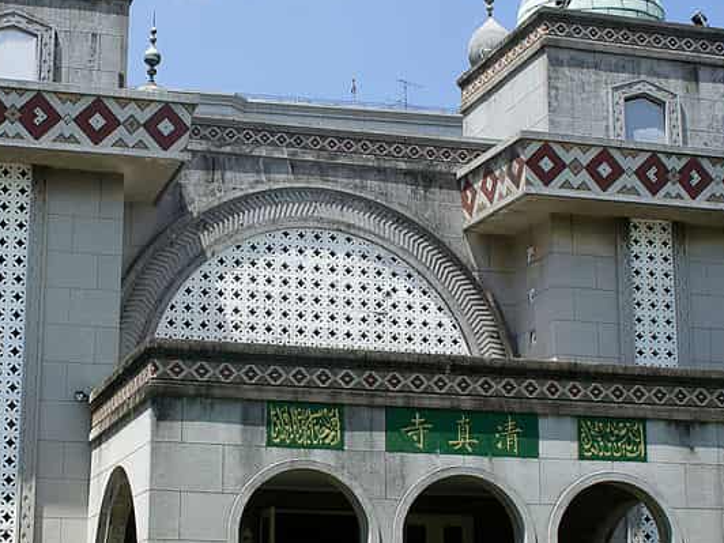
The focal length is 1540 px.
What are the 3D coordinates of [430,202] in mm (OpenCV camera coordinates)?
(907, -928, 20739)

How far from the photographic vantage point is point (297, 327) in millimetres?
19528

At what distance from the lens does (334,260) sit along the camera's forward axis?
2005 cm

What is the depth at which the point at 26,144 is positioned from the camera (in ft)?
57.4

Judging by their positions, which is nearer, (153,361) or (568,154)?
(153,361)

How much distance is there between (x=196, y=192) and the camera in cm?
1972

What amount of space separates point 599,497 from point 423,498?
2429mm

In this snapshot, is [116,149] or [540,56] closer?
[116,149]

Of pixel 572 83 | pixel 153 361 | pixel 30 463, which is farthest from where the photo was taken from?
pixel 572 83

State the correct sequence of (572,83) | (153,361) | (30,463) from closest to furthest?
1. (153,361)
2. (30,463)
3. (572,83)

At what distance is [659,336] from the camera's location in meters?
20.0

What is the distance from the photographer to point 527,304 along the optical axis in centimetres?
2044

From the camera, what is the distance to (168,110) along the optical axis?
58.7ft

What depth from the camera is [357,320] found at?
19.8m

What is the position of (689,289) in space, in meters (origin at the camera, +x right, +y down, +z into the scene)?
(4.20, 0.23, 20.34)

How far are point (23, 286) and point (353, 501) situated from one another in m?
5.20

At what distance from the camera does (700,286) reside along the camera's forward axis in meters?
20.4

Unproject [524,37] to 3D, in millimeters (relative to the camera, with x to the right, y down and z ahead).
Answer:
(2257, -3275, 21816)

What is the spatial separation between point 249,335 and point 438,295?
2690 millimetres

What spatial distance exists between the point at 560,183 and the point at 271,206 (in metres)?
3.66

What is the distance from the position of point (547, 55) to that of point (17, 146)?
298 inches

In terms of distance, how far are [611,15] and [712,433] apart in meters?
7.72

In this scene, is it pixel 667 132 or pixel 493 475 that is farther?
pixel 667 132
